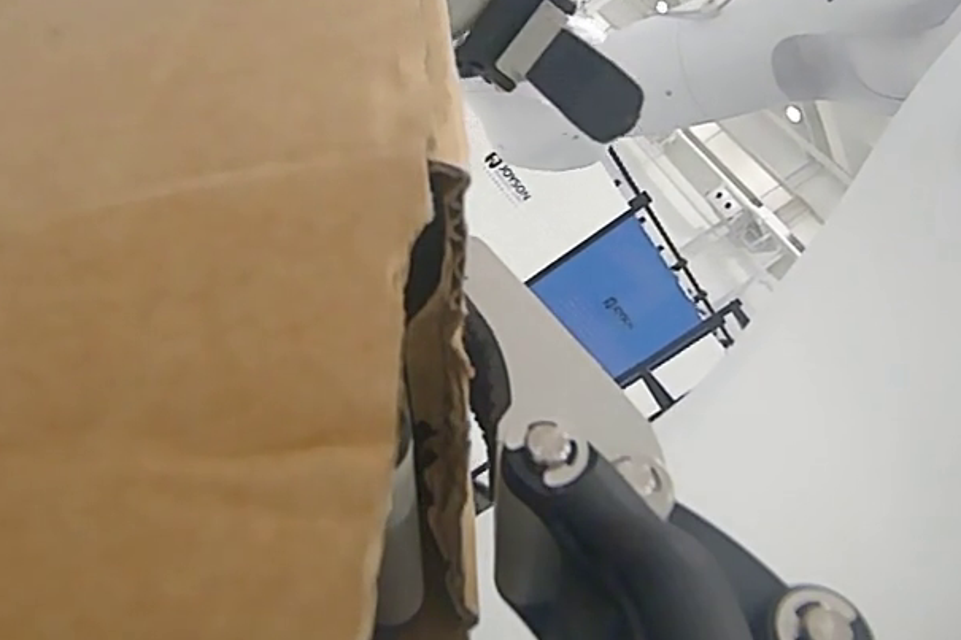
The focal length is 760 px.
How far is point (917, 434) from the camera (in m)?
0.283
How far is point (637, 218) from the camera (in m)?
3.980
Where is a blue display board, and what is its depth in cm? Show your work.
Position in the image: (612, 291)
Endpoints: (580, 246), (655, 357)
Size in the image = sqrt((655 - 580)**2 + (357 - 246)**2) = 134 px
Real size ~ 72.0 cm
Distance from the camera = focal length * real size / size in the image = 760 * 72.0 / 134 = 408.4 cm
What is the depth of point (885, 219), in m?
0.321
